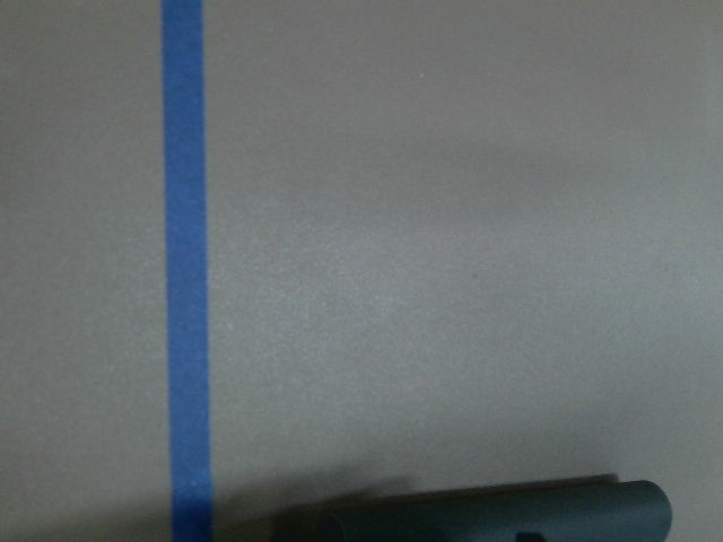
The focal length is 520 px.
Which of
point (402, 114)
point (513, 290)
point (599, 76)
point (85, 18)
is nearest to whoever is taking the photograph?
point (85, 18)

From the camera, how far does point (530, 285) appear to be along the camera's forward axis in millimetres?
212

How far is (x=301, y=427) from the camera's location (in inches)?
6.05

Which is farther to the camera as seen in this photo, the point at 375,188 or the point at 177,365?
the point at 375,188

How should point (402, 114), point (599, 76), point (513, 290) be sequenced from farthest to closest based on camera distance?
point (599, 76) > point (513, 290) > point (402, 114)

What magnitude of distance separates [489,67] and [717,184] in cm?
19.7

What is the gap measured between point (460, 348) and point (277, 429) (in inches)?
2.94

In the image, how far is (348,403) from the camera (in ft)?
0.534

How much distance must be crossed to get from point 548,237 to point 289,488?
0.466 feet

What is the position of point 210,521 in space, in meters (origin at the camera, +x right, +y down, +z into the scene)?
(-0.040, 0.067, 0.139)

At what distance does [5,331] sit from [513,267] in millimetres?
167

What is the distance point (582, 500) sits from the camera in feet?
0.662

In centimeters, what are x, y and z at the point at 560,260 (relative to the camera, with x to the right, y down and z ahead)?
(8.5, -0.4, 22.3)

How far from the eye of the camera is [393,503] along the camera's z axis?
174 mm

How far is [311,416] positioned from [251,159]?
0.077 metres

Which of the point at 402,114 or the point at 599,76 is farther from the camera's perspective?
the point at 599,76

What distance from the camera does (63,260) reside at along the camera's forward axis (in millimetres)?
119

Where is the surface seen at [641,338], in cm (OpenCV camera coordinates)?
(14.0, 3.5, 26.0)

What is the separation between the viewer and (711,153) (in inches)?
11.82

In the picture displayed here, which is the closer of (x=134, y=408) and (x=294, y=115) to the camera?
(x=134, y=408)

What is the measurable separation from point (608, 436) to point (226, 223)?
206mm

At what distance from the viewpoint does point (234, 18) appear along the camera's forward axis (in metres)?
0.140

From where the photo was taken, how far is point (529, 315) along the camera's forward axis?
0.696 ft
